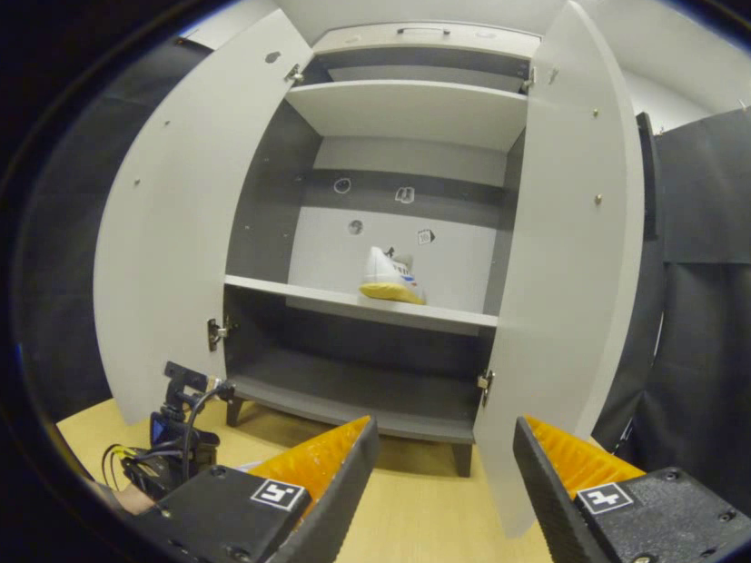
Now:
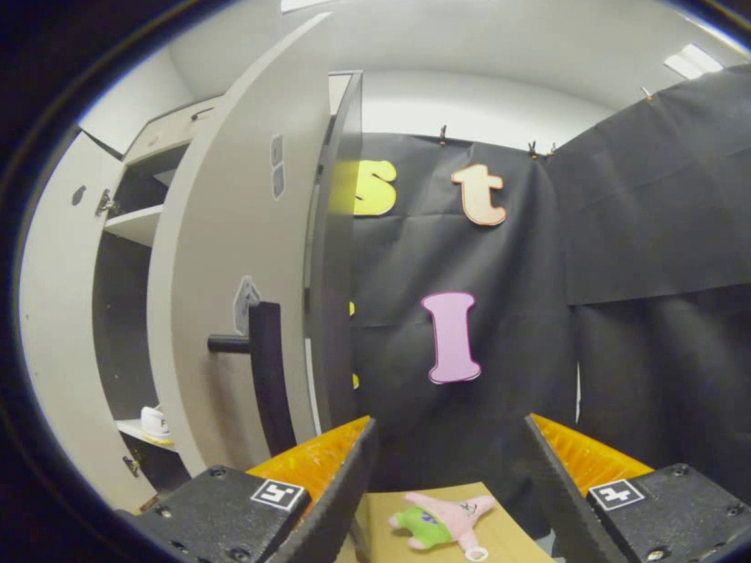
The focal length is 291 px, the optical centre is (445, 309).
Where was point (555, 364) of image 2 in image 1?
[645, 311]
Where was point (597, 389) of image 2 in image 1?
[675, 339]
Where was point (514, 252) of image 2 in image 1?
hidden
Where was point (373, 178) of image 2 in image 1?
hidden
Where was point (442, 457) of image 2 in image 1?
hidden
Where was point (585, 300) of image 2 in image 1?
[678, 259]
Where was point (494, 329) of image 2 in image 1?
hidden
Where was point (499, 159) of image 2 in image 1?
hidden
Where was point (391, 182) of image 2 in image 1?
hidden
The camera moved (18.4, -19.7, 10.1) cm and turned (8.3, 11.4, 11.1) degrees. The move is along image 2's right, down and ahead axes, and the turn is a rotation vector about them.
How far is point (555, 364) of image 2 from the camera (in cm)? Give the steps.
Same point in image 1: (645, 311)
Lens distortion: too large to triangulate
Estimated depth ~ 95.3 cm
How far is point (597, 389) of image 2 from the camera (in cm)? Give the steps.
Same point in image 1: (675, 339)
Lens distortion: too large to triangulate
Estimated depth ~ 86.1 cm
